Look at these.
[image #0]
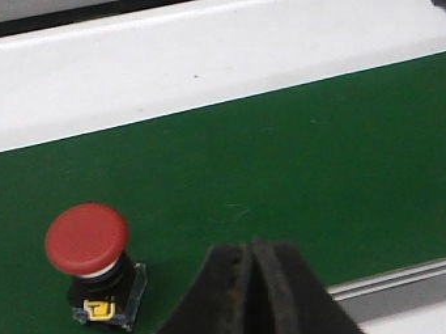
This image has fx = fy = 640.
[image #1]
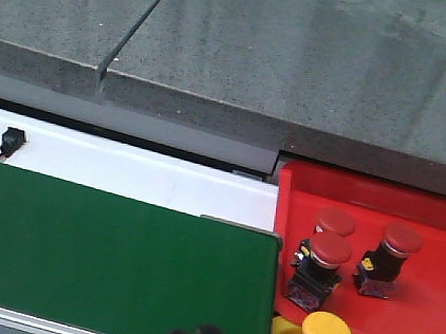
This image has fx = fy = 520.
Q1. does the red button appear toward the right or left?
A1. Right.

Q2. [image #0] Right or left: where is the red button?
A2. Left.

